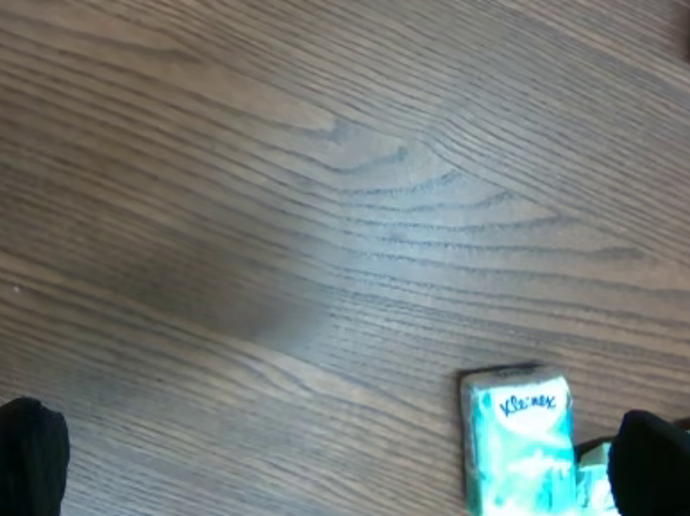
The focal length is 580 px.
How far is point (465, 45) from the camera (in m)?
0.30
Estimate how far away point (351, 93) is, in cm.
29.3
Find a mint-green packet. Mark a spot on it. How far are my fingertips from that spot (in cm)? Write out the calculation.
Where the fingertips would meet: pixel (328, 437), depth ≈ 9.5 cm
Mint-green packet: pixel (515, 399), depth ≈ 28.5 cm
Forward = object depth - fingertip depth = 28.5 - 9.5 = 19.0 cm
Right of the fingertips ≈ 9.0 cm
Down from the fingertips ≈ 4.8 cm
Total distance = √(forward² + right² + down²) = √(19.0² + 9.0² + 4.8²) = 21.6 cm
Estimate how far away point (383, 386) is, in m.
0.30
